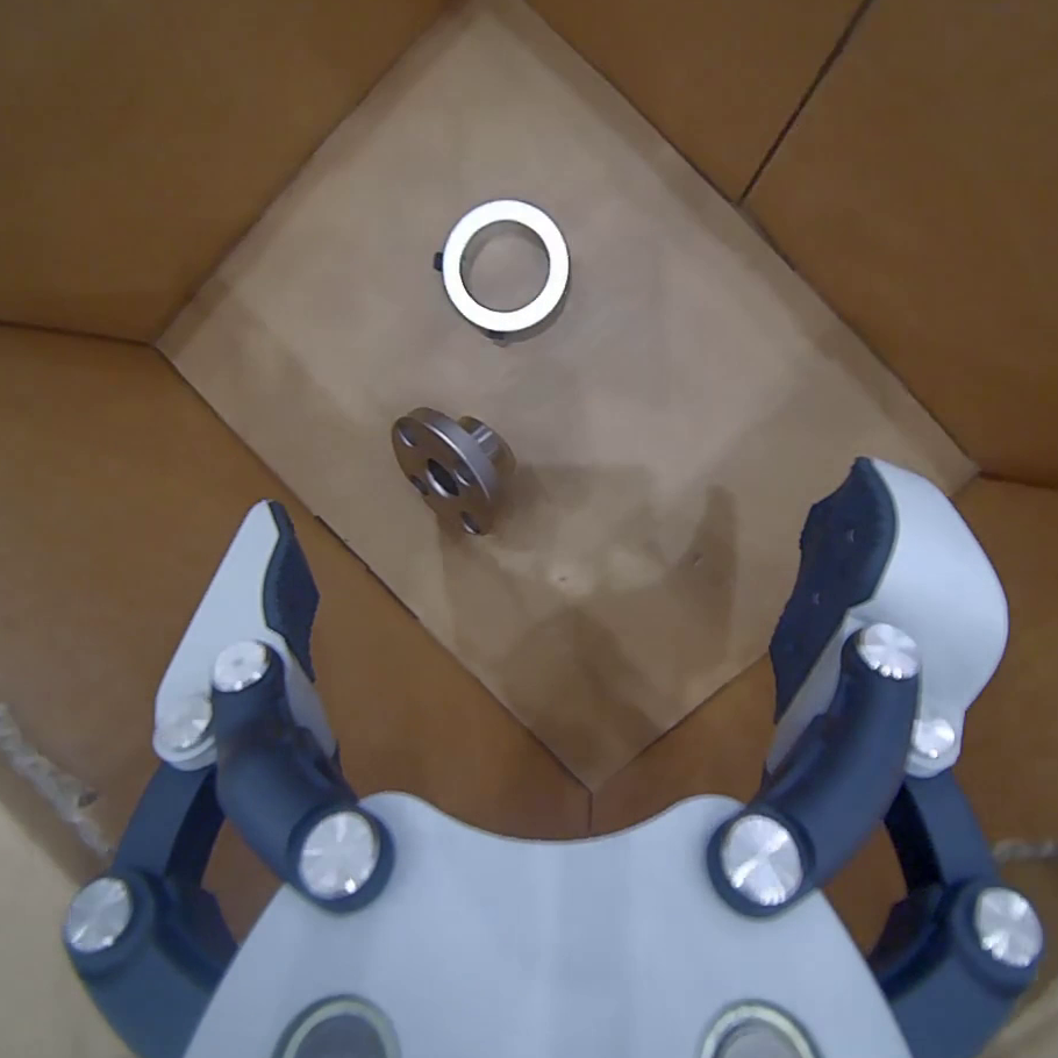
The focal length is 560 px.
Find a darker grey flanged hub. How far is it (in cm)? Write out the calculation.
Position in the image: (452, 462)
Endpoints: (413, 412), (500, 512)
Apparent size = √((500 - 413)² + (512 - 412)²) = 133 px
True size ≈ 4.8 cm
Distance = focal length × true size / apparent size = 560 × 4.8 / 133 = 20.2 cm
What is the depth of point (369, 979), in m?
0.048
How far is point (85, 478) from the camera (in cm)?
16.1
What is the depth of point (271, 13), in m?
0.166
